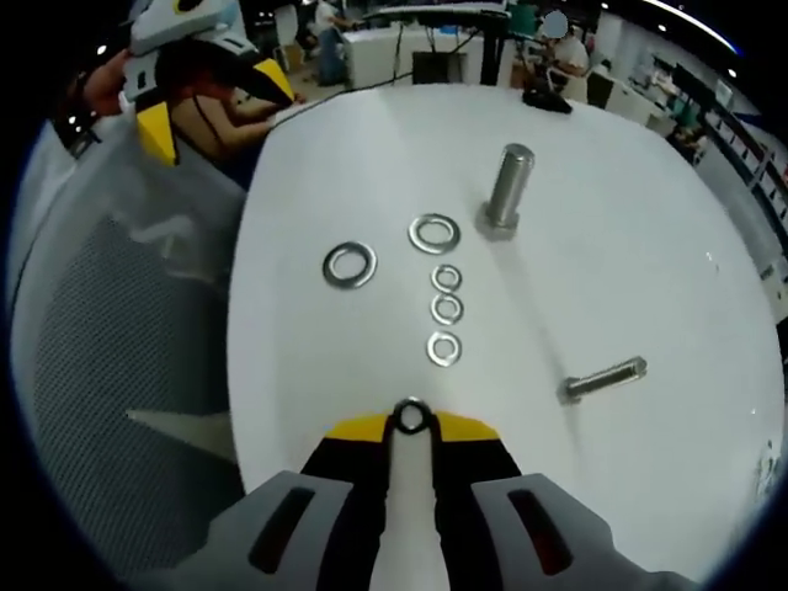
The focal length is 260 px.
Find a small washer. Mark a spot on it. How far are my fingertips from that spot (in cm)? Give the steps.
Where the fingertips would meet: at (409, 420), depth: about 12.5 cm
Small washer: at (445, 362), depth: about 13.6 cm
Ahead = object depth - fingertip depth = 13.6 - 12.5 = 1.1 cm
Right of the fingertips: about 1.9 cm
Down from the fingertips: about -2.9 cm
Straight-line distance = sqrt(ahead^2 + right^2 + down^2) = sqrt(1.1^2 + 1.9^2 + (-2.9)^2) = 3.6 cm
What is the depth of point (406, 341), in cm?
14.3
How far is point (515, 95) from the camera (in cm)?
34.2
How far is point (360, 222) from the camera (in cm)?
18.5
